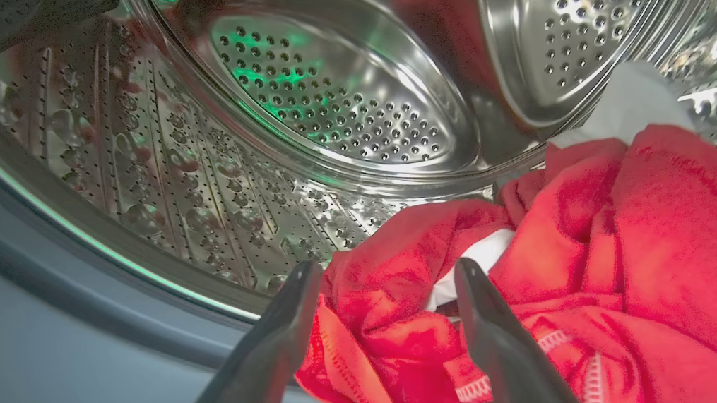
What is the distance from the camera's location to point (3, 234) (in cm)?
14.7

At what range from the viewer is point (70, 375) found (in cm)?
13.2

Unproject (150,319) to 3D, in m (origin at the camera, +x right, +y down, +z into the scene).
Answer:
(-0.099, 0.056, 0.165)

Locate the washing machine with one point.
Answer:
(330, 94)

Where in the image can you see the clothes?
(569,284)

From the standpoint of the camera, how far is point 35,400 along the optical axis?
12.0 centimetres

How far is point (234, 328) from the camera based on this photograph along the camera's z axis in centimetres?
17.7

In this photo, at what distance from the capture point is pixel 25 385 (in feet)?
0.40

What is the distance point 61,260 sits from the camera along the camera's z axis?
0.16m

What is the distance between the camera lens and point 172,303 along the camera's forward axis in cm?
17.7

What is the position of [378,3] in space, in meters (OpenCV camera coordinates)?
(0.020, -0.191, 0.349)

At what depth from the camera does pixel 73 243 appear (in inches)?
6.65
